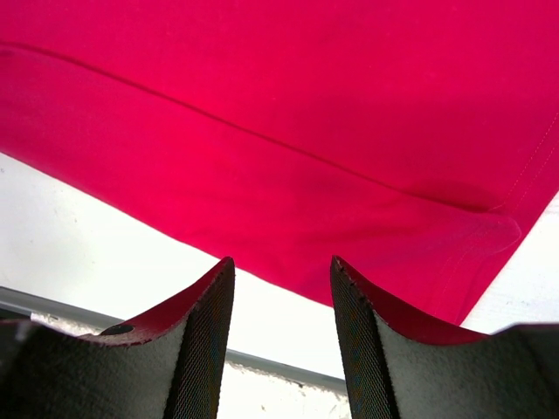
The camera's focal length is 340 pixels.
### Tell me how far into the scene pixel [508, 196] sits, measured from the camera.
About 20.1 cm.

### When you look at this photo, can you tell me which of the two, pixel [234, 162] or pixel [69, 186], is positioned farther away from the camera that took it?
Pixel [69, 186].

### Tell me how far it is between the table at pixel [105, 227] and pixel [493, 211].
Straight line: 31.1 cm.

### is pixel [339, 171] behind the table at pixel [105, 227] depth-wise
No

### How far does pixel [74, 196] lie from the point of view of this shot?
Approximately 31.2 cm.

### what is distance of pixel [493, 211] to the camera
20.6 cm, roughly.

### I want to know how far pixel [213, 94] is from the camera.
23.6 cm.

